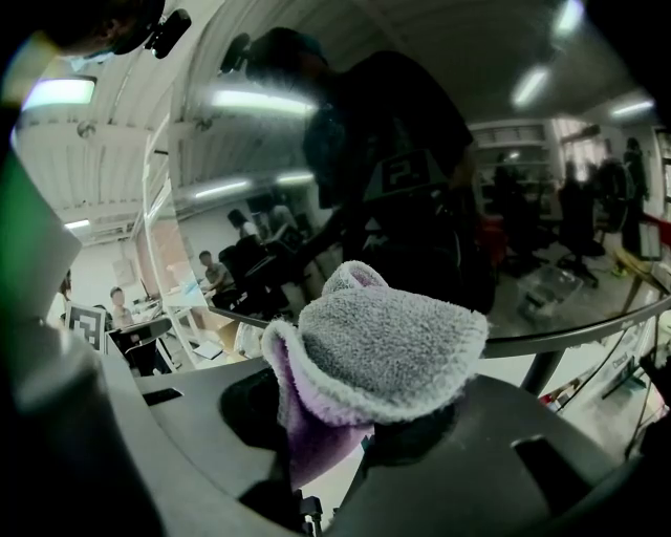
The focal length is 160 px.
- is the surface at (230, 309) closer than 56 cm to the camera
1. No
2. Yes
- 2.
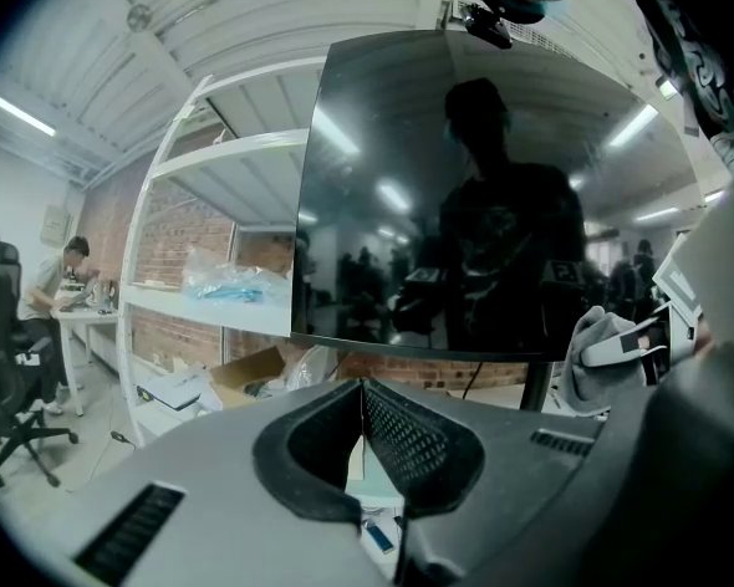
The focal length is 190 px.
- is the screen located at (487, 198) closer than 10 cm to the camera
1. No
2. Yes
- 1.
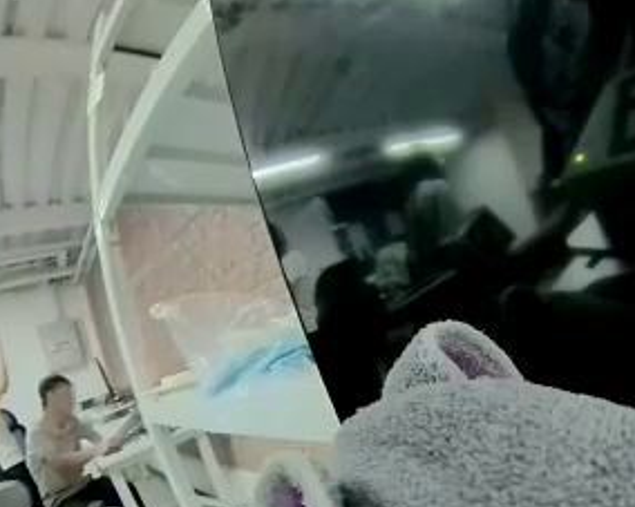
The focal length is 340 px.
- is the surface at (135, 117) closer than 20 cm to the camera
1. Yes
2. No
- 2.
